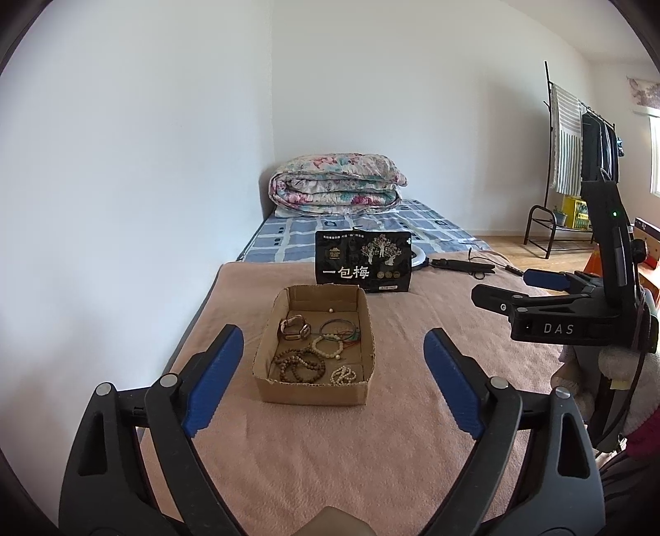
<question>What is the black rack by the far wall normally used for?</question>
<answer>Hanging clothes</answer>
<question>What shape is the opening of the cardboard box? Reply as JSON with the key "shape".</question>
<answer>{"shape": "rectangle"}</answer>
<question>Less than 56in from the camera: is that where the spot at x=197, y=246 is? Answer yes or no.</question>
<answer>yes</answer>
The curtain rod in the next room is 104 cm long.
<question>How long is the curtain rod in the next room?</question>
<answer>The curtain rod in the next room is 104 cm long.</answer>
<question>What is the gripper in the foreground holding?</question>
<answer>The gripper in the foreground isn't holding anything.</answer>
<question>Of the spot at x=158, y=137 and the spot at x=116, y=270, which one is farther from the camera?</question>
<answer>The spot at x=158, y=137, I'd say.</answer>
